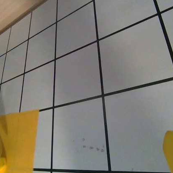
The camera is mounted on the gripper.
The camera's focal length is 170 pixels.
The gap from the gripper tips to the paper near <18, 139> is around 274 mm.
